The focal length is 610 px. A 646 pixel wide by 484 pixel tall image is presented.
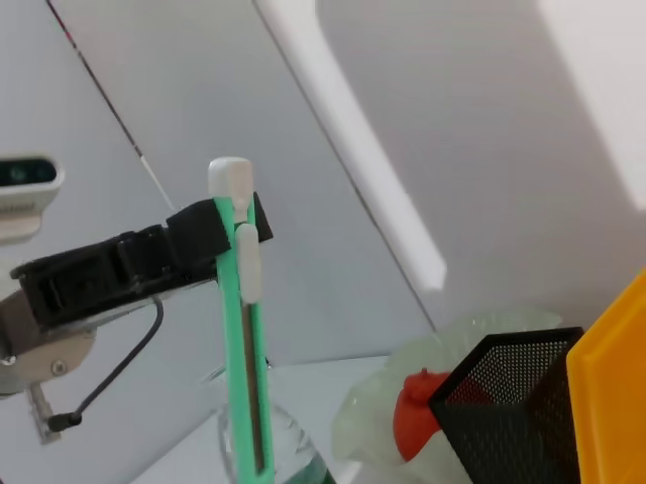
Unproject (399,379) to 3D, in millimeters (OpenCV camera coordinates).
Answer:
(68, 134, 603)

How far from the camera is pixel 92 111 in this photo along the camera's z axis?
937 millimetres

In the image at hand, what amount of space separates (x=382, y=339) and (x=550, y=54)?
430mm

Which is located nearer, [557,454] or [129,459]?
[557,454]

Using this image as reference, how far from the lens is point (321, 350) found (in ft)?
2.955

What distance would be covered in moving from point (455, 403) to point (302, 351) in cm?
60.5

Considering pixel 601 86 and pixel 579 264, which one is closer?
pixel 601 86

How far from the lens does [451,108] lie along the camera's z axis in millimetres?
551

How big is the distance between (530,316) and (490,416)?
231mm

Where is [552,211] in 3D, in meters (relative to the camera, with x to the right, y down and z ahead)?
(0.193, -0.028, 0.532)

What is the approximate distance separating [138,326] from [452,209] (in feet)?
1.787

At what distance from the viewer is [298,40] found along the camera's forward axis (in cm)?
63.6

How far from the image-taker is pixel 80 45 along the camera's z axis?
931mm

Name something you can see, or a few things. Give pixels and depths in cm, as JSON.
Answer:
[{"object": "fruit plate", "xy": [453, 338], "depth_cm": 60.6}, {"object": "round red-orange orange", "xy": [419, 403], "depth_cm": 49.8}]

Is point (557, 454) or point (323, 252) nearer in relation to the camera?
point (557, 454)

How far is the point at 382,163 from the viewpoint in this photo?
0.642 meters

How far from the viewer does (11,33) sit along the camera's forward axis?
2.917ft

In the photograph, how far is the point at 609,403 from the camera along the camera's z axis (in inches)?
11.92
